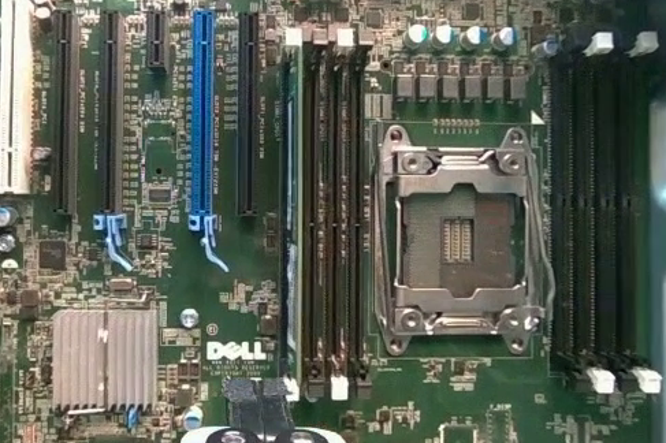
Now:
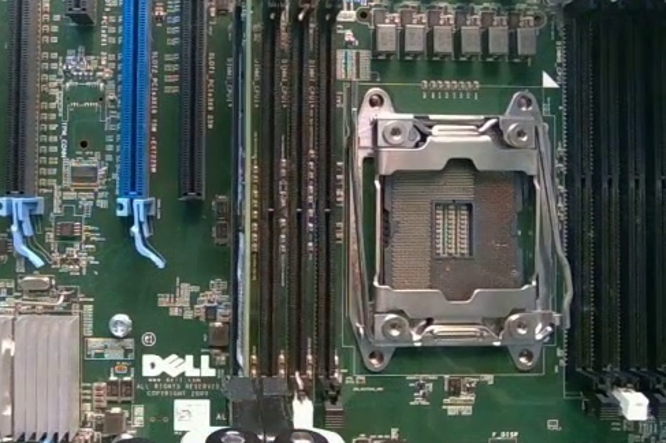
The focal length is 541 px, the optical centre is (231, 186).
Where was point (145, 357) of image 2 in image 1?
[209, 344]
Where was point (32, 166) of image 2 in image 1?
[118, 188]
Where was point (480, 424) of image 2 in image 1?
[480, 398]
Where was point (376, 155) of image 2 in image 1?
[396, 180]
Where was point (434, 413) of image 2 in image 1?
[442, 389]
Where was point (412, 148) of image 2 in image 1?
[425, 174]
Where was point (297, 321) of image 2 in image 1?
[332, 314]
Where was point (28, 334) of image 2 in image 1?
[118, 325]
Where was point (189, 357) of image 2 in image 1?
[245, 344]
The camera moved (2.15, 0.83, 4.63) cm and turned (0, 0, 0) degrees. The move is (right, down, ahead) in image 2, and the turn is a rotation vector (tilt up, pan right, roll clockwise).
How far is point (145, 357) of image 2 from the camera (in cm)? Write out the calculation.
Same point in image 1: (209, 344)
Lens distortion: small
Corrected for the turn = (209, 344) rotated by (0, 0, 0) degrees = (209, 344)
Disparity in x = 209 - 145 = 64 px
Pixels from centre = 209 - 231 = -22 px
Depth = (focal length * move right - pixels from centre * move ahead) / disparity = (541 * 2.15 - (-22) * 4.63) / 64 = (1163.15 - (-101.86)) / 64 = 1265.01 / 64 = 19.8 cm
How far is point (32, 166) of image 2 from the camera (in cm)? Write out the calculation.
Same point in image 1: (118, 188)
Lens distortion: small
Corrected for the turn = (118, 188) rotated by (0, 0, 0) degrees = (118, 188)
Disparity in x = 118 - 32 = 86 px
Pixels from centre = 118 - 231 = -113 px
Depth = (focal length * move right - pixels from centre * move ahead) / disparity = (541 * 2.15 - (-113) * 4.63) / 86 = (1163.15 - (-523.19)) / 86 = 1686.34 / 86 = 19.6 cm
